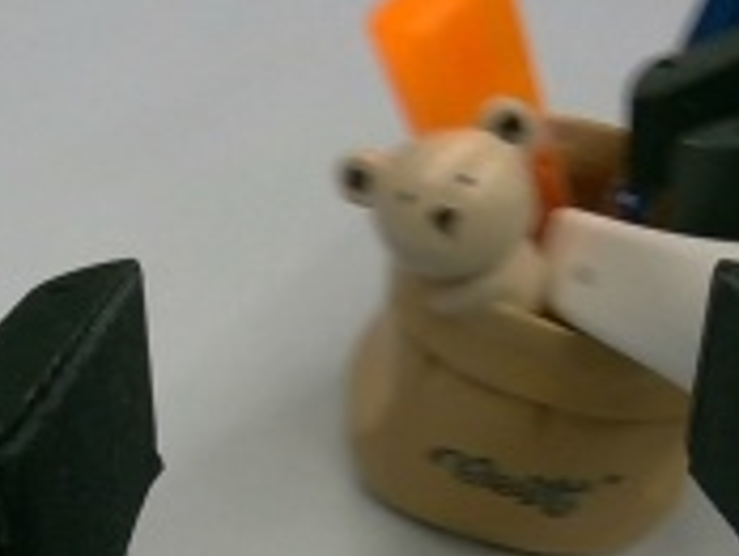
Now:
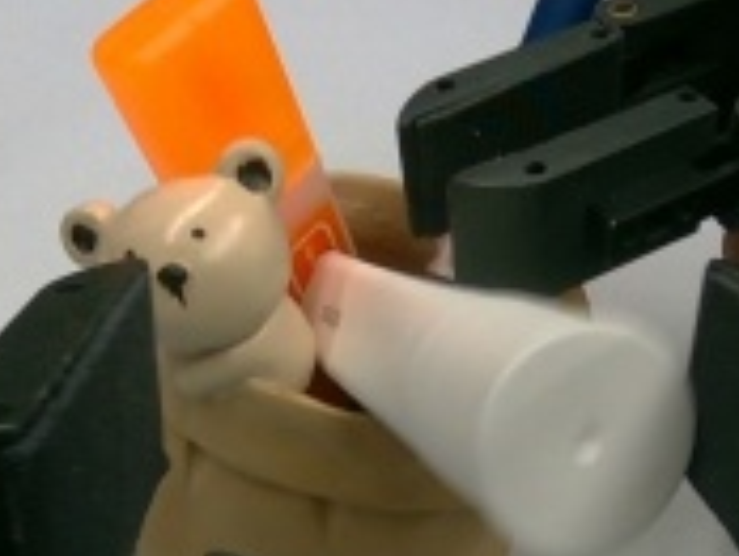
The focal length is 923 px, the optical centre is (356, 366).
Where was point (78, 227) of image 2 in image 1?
[355, 172]
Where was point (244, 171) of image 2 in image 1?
[507, 127]
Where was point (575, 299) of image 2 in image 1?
out of view
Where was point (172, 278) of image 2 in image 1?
[436, 216]
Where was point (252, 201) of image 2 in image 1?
[506, 150]
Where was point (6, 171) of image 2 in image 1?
[207, 131]
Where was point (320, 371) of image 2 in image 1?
[547, 294]
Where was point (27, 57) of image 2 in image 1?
[214, 26]
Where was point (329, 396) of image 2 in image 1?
[553, 316]
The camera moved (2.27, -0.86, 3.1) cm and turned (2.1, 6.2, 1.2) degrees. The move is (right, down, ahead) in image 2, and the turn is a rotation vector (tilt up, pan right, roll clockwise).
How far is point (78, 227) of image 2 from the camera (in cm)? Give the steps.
Match in image 1: (355, 172)
Lens distortion: small
Corrected for the turn = (355, 172) rotated by (-2.1, -6.2, -1.2) degrees = (251, 207)
Parallax in x = 251 - 78 = 173 px
Pixels from centre = 251 - 356 = -105 px
Depth = (focal length * move right - pixels from centre * move ahead) / parallax = (923 * 2.27 - (-105) * 3.1) / 173 = (2095.21 - (-325.5)) / 173 = 2420.71 / 173 = 14.0 cm
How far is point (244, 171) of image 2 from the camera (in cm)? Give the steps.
Match in image 1: (507, 127)
Lens distortion: small
Corrected for the turn = (507, 127) rotated by (-2.1, -6.2, -1.2) degrees = (400, 163)
Parallax in x = 400 - 244 = 156 px
Pixels from centre = 400 - 356 = 44 px
Depth = (focal length * move right - pixels from centre * move ahead) / parallax = (923 * 2.27 - 44 * 3.1) / 156 = (2095.21 - 136.4) / 156 = 1958.81 / 156 = 12.6 cm
